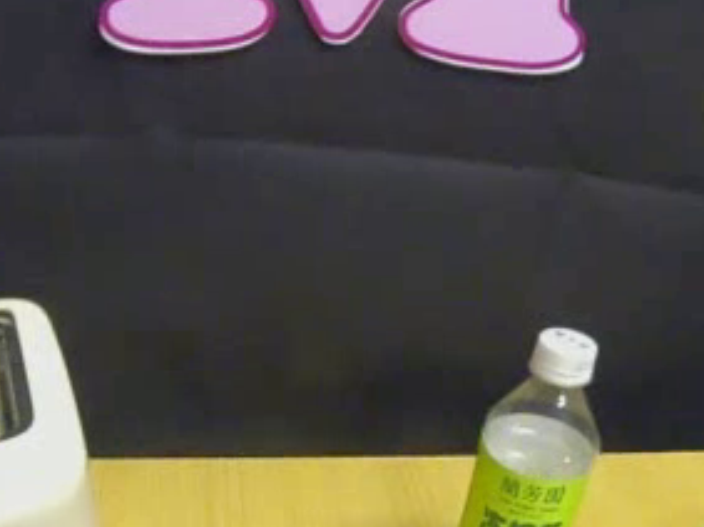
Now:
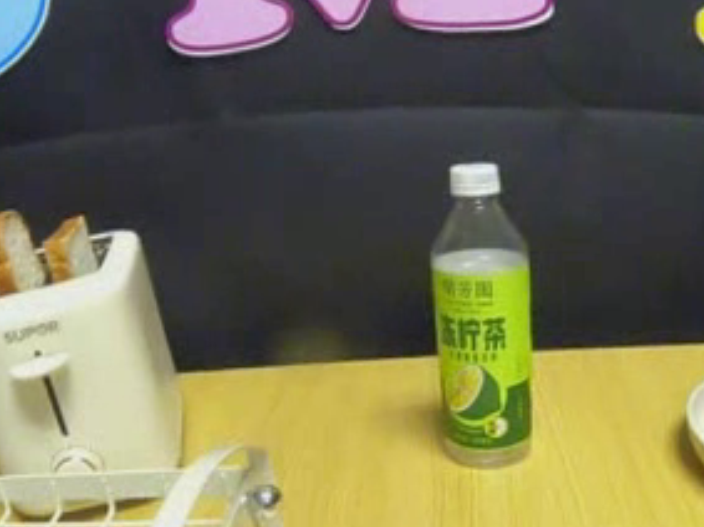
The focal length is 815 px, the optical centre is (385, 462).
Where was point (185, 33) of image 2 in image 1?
[126, 20]
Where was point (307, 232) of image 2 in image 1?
[233, 292]
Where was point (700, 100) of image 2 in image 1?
[693, 177]
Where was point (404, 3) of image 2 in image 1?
[415, 22]
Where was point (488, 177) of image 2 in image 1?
[589, 357]
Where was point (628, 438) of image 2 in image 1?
out of view
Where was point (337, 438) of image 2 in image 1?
out of view
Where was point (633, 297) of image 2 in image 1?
hidden
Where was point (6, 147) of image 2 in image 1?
out of view
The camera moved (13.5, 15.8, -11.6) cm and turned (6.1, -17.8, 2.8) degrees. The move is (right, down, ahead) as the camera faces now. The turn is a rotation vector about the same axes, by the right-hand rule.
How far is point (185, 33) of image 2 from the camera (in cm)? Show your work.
Match in image 1: (126, 20)
Lens distortion: too large to triangulate
Depth by eye ≈ 59.3 cm
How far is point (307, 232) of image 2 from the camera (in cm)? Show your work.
Match in image 1: (233, 292)
Lens distortion: too large to triangulate
Depth by eye ≈ 69.6 cm
